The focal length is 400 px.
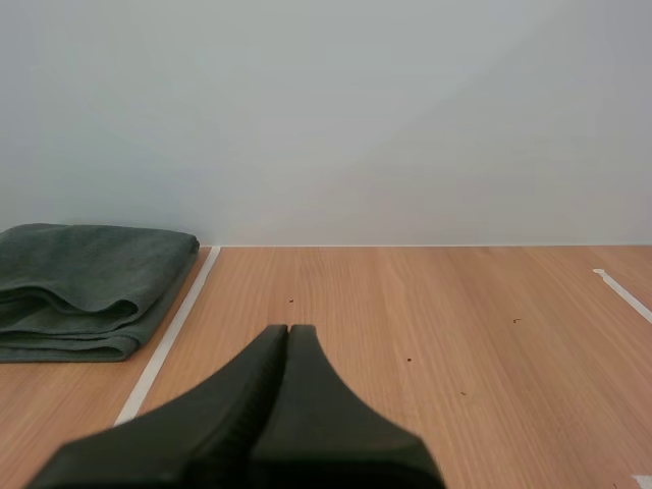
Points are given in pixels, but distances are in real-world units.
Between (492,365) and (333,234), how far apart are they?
243mm

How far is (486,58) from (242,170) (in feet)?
0.931

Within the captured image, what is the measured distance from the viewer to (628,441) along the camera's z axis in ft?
0.842

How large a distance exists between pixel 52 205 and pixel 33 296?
18.6 cm

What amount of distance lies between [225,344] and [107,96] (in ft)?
0.961

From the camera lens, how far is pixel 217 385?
0.081 meters

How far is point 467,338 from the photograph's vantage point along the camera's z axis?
0.346 metres

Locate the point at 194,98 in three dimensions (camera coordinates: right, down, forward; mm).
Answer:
(-146, -151, 416)

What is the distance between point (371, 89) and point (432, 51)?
70mm

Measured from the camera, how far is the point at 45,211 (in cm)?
48.2

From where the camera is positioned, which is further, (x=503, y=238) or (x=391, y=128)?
(x=503, y=238)

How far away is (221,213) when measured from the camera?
18.97 inches

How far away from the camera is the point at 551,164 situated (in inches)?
17.67

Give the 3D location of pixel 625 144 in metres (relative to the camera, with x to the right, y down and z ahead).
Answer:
(0.326, -0.109, 0.437)

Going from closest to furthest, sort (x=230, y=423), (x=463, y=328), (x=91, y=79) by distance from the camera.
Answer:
1. (x=230, y=423)
2. (x=463, y=328)
3. (x=91, y=79)

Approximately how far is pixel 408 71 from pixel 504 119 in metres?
0.119

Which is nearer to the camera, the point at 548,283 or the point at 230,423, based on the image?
the point at 230,423

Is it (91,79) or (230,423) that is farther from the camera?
(91,79)

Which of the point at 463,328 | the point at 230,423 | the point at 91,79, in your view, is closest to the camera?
the point at 230,423

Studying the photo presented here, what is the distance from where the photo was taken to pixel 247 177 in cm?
45.9

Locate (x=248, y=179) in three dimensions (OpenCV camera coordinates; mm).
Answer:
(-98, -72, 461)

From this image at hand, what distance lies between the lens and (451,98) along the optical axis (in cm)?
41.4

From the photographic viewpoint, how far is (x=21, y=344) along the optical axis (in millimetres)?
323
